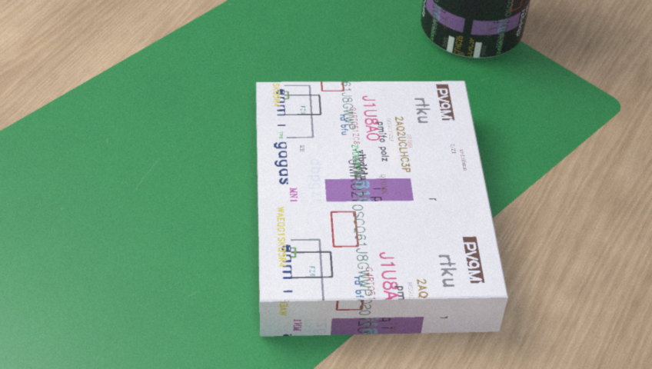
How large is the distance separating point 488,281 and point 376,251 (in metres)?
0.06

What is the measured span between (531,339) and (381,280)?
3.69 inches

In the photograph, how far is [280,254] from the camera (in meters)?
0.63

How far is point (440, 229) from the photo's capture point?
643mm

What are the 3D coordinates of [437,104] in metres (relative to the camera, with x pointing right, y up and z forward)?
(0.070, 0.051, 0.713)

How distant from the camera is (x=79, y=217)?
2.237 feet

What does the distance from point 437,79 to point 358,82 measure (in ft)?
0.26

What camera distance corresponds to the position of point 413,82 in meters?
0.72

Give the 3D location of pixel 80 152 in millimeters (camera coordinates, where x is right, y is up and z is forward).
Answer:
(-156, 20, 718)

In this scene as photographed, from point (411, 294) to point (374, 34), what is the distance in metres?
0.26

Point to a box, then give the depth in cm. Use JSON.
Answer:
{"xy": [373, 211], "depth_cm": 65.0}

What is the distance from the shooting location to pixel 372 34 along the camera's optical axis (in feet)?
2.65

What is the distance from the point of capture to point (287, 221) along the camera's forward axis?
0.64 metres

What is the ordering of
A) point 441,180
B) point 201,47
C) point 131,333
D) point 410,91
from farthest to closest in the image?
point 201,47
point 410,91
point 441,180
point 131,333

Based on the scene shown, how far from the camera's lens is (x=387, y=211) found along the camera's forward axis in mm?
650

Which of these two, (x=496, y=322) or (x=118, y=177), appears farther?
(x=118, y=177)

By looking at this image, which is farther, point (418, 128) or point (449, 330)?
point (418, 128)

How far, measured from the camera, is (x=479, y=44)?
2.558 feet
